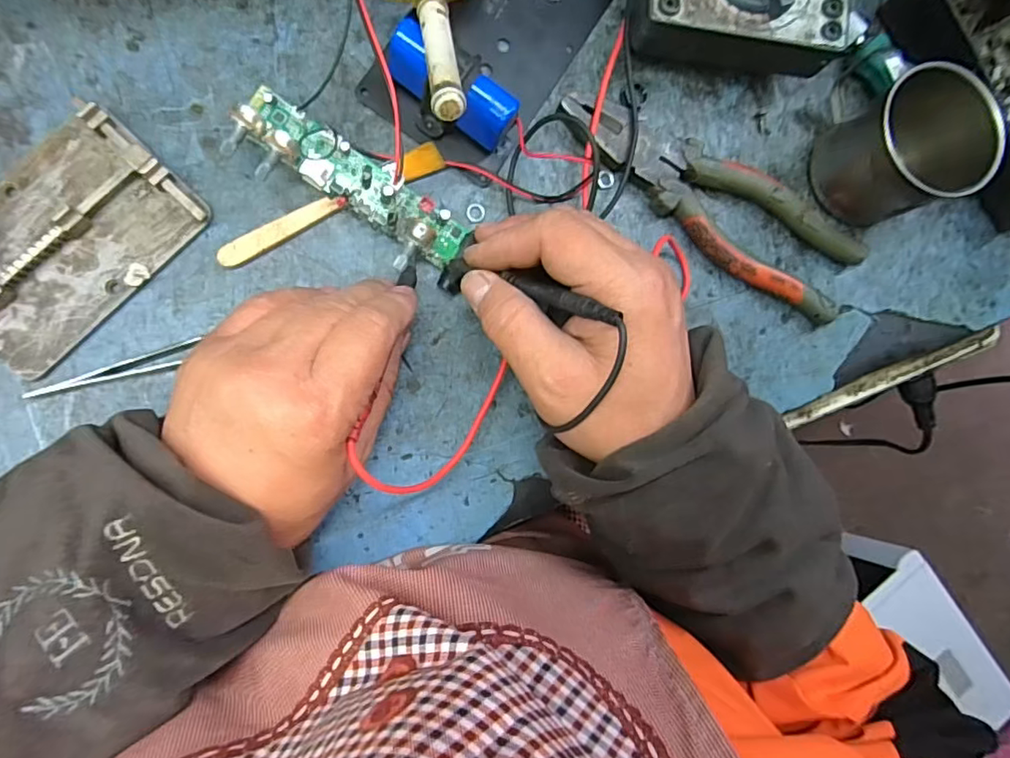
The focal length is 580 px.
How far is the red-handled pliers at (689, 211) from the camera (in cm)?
33.1
